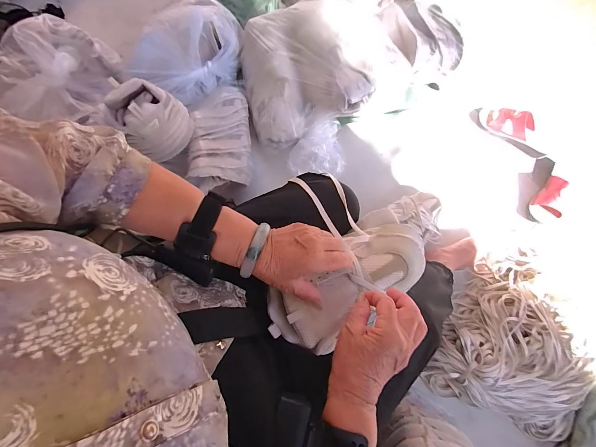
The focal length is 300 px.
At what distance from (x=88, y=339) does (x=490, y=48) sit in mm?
1221

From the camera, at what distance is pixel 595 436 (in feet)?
2.22

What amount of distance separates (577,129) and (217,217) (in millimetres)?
1274

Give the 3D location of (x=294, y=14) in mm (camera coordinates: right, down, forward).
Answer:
(-8, -551, 784)

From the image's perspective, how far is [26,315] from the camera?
5.78 inches

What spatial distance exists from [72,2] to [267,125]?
107.1 centimetres

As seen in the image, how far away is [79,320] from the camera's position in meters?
0.16

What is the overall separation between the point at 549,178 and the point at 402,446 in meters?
0.87

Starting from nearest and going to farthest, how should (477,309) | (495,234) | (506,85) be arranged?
(477,309) < (495,234) < (506,85)

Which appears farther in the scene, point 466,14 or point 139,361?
point 466,14

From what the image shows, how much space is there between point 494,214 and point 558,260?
0.19 metres

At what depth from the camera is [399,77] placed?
35.60 inches

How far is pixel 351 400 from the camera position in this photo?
26.9 centimetres

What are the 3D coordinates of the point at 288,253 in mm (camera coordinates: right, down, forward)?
(-11, 33, 324)

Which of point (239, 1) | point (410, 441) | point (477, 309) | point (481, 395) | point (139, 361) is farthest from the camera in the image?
point (239, 1)

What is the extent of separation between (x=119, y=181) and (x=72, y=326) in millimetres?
143

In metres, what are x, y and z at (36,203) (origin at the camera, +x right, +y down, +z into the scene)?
(-0.181, -0.014, 0.205)

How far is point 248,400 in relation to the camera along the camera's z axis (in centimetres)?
30.0

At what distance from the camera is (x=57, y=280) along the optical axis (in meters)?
0.16

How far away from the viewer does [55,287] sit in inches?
6.25

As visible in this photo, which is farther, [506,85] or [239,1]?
[239,1]

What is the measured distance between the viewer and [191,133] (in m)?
0.73

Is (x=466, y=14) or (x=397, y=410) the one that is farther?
(x=466, y=14)
